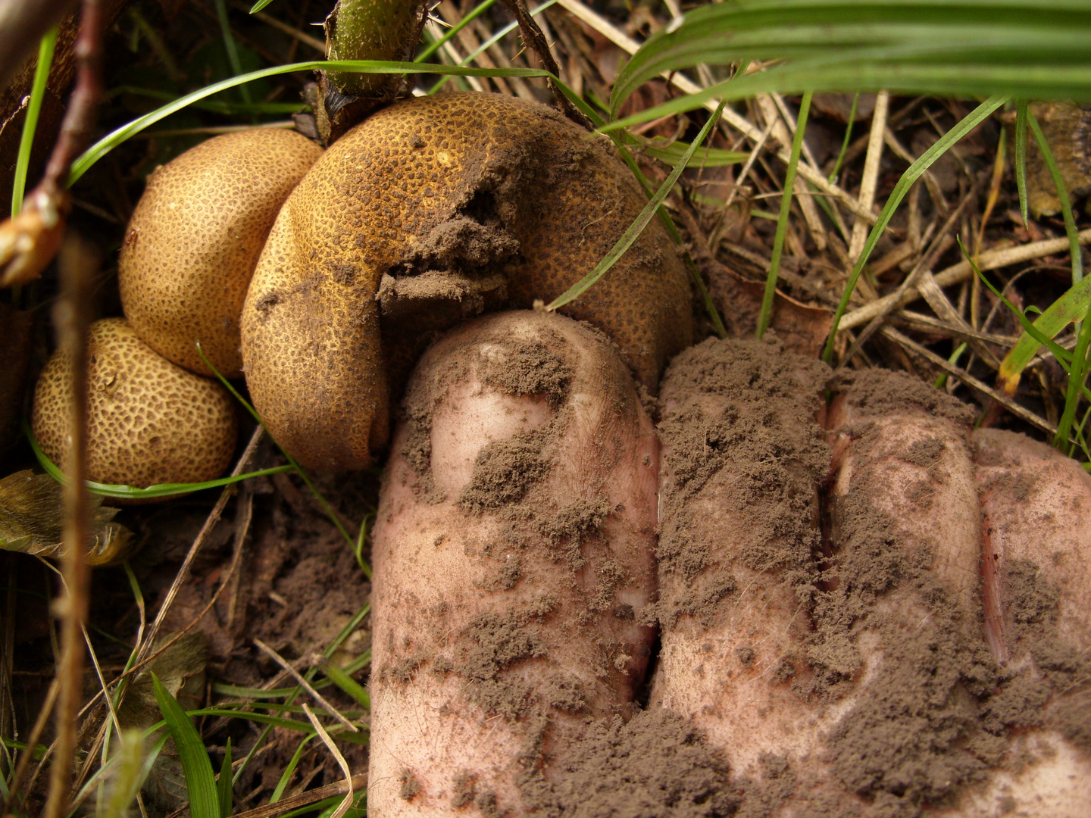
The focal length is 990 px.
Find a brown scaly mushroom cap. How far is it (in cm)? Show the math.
Location: (442, 260)
Edge pixels: (242, 342), (635, 182)
Apparent size = √((635 - 242)² + (342 - 182)²) = 424 px
Actual size ≈ 3.9 cm
Depth = focal length · actual size / apparent size = 990 · 3.9 / 424 = 9.1 cm
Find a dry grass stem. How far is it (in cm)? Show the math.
Location: (870, 171)
Edge pixels: (853, 260), (884, 91)
Apparent size = √((884 - 853)² + (260 - 91)²) = 172 px
Actual size ≈ 2.1 cm
Depth = focal length · actual size / apparent size = 990 · 2.1 / 172 = 12.1 cm
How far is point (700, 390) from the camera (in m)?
0.095
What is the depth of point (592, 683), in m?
0.084
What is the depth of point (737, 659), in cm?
8.2
